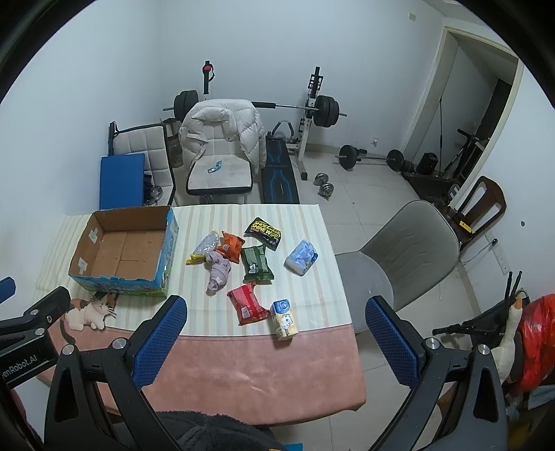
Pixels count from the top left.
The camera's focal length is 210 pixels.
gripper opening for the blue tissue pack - 74 mm
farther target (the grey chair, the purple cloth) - the grey chair
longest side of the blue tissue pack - 104 mm
